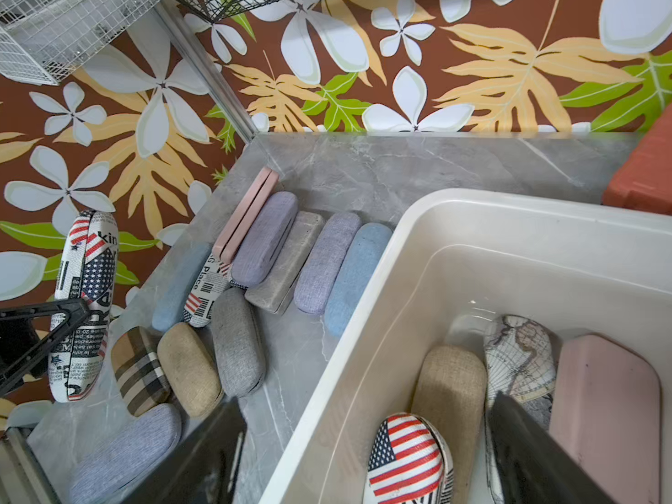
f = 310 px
[request] what is distance of the point at (247, 221) to the camera
Use millimeters. Format: JSON
[reply] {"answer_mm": 498}
[request] please estimate depth for the point at (610, 332)
Use millimeters. Format: JSON
[reply] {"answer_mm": 246}
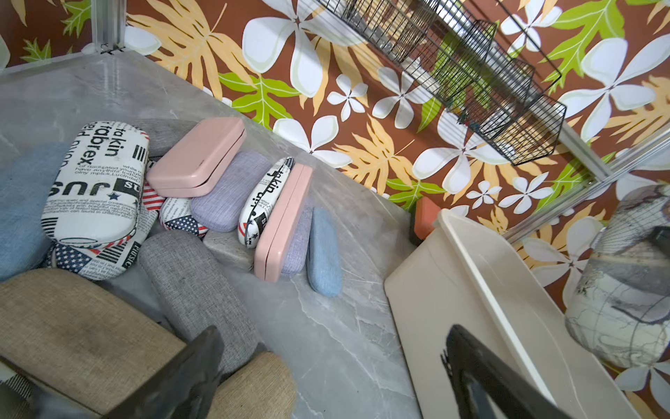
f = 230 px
[request] what is distance of the point at (375, 281) to the camera
Use millimeters. Format: JSON
[reply] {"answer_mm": 449}
[request] please estimate depth for the point at (152, 362)
Use millimeters. Format: JSON
[reply] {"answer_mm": 191}
